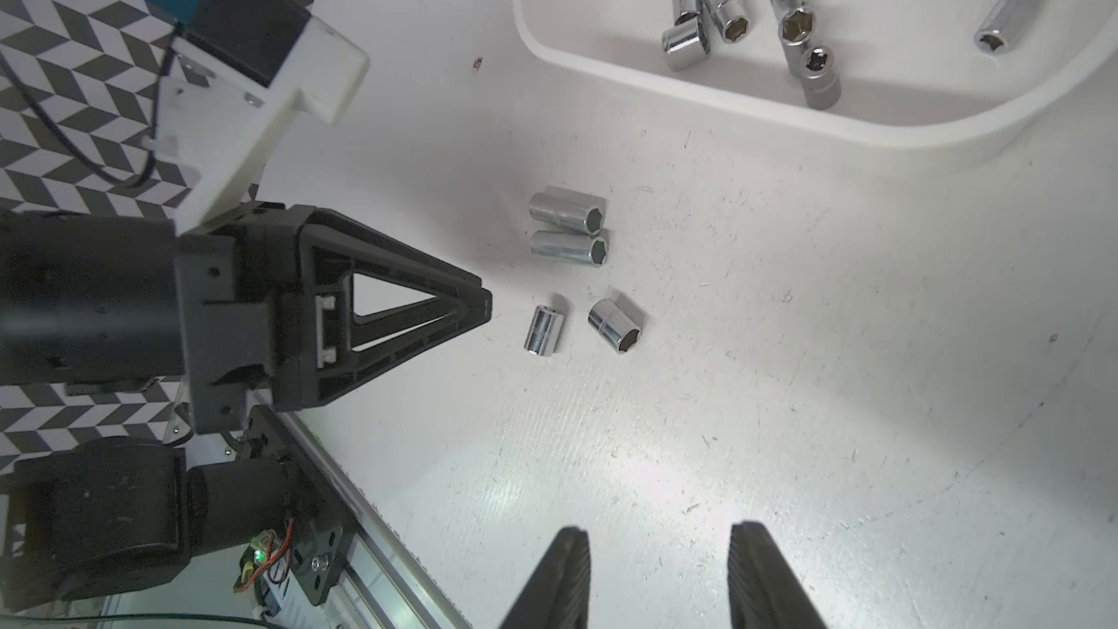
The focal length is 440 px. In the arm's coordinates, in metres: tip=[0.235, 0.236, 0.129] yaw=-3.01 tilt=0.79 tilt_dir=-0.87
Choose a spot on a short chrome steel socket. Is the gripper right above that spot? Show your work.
Short chrome steel socket: at (1017, 8)
Spot straight below the gripper: (756, 452)
Error right in the image ~ 0.104 m
Error up in the image ~ 0.159 m
Image right, in the arm's axes = (cos(yaw), sin(yaw)) = (cos(-3.01), sin(-3.01)) = (-0.991, -0.131)
Image up, in the arm's axes = (-sin(yaw), cos(yaw)) = (0.131, -0.991)
Move = error right * image right + error up * image up = 0.104 * (-0.991, -0.131) + 0.159 * (0.131, -0.991) = (-0.082, -0.171) m
Goal = tip + move = (0.235, 0.236) + (-0.082, -0.171) = (0.153, 0.065) m
Length of the move = sqrt((-0.082)**2 + (-0.171)**2) = 0.190 m
Lined up (within 0.02 m)? 0.190 >= 0.02, so no
